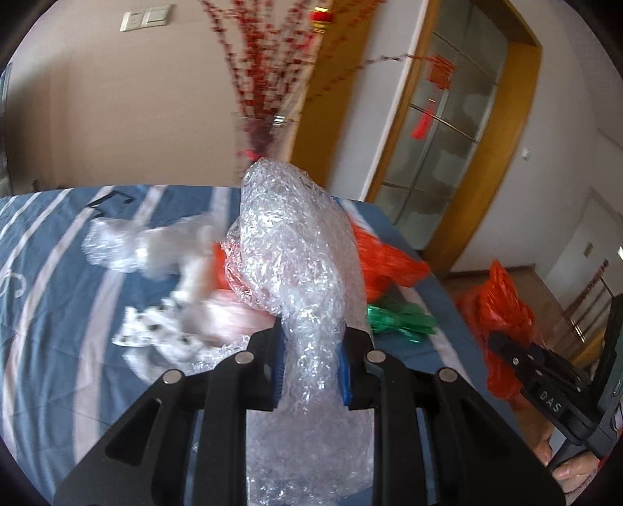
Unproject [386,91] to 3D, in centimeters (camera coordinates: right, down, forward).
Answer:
(28.5, -61.1, 71.0)

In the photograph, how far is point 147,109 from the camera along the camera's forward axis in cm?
55.0

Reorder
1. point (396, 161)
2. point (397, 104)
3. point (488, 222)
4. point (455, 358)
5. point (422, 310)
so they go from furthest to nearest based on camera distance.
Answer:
1. point (488, 222)
2. point (396, 161)
3. point (397, 104)
4. point (422, 310)
5. point (455, 358)

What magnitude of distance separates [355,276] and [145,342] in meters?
0.18

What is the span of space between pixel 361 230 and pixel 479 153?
1.59 meters

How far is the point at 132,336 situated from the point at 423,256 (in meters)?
2.01

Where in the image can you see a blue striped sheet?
(51, 280)

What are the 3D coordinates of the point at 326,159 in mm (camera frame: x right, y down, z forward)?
(63, -352, 834)

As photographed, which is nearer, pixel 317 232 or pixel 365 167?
pixel 317 232

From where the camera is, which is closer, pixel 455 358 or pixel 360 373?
pixel 360 373

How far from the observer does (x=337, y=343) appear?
0.10m

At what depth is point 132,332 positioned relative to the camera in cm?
16.4

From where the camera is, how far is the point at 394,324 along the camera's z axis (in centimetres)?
24.6

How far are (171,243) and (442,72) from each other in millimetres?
492

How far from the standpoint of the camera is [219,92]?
60.0 centimetres

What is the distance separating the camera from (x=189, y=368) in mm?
158

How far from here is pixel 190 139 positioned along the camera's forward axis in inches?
26.72

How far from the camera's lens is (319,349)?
9.3 cm
